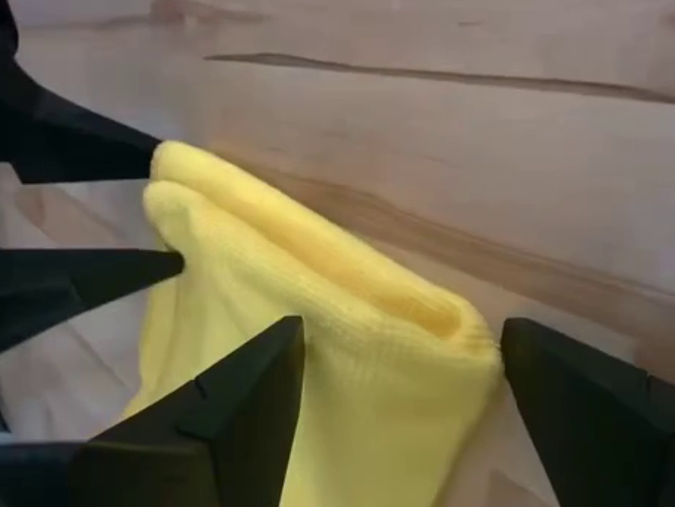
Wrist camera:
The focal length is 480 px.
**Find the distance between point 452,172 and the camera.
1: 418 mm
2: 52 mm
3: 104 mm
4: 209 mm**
3

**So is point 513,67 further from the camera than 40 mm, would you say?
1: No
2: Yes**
2

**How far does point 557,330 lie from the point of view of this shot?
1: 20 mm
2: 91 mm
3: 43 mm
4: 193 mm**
2

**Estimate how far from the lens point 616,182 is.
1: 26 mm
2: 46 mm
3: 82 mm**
3

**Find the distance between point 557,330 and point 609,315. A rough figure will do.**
10 mm.

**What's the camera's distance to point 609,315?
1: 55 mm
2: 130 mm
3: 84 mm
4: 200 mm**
3

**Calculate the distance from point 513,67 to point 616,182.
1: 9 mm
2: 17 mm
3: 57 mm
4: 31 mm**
4

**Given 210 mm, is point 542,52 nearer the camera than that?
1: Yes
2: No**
1

